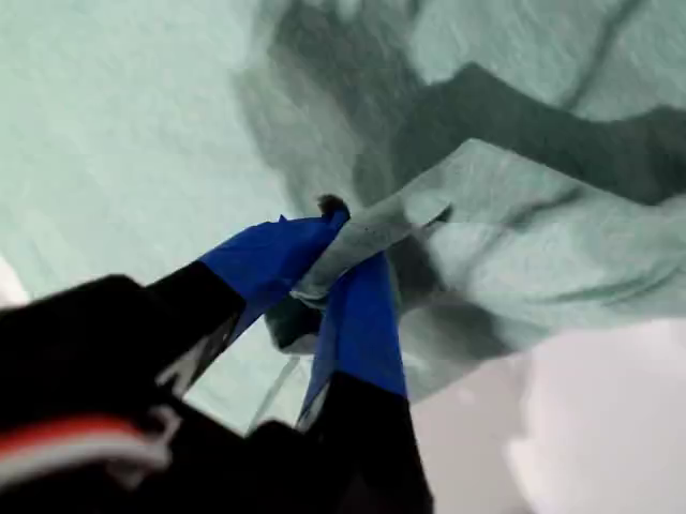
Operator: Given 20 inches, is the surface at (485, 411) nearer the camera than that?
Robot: Yes.
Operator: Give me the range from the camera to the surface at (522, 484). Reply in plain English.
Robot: The scene depth at the surface at (522, 484) is 8.9 inches.
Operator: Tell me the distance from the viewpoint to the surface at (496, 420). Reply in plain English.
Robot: The surface at (496, 420) is at a depth of 8.4 inches.
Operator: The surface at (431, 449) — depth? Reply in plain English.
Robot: The z-distance from the camera to the surface at (431, 449) is 9.2 inches.
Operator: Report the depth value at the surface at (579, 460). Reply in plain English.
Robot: By my estimate, the surface at (579, 460) is 8.3 inches from the camera.
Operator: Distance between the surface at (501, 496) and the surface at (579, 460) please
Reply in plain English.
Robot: The surface at (501, 496) and the surface at (579, 460) sit about 1.7 inches from each other.
